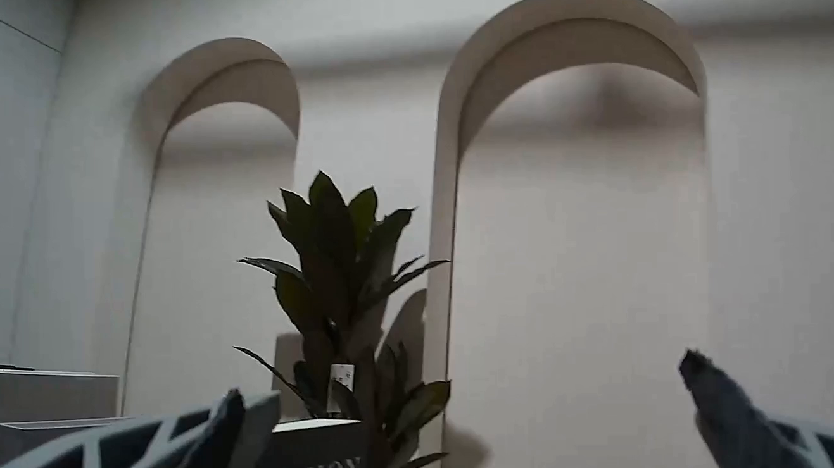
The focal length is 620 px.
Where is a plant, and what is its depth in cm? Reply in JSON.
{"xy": [340, 286], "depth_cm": 159.2}
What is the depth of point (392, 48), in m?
1.992
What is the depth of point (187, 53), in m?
2.250
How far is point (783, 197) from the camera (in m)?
1.565
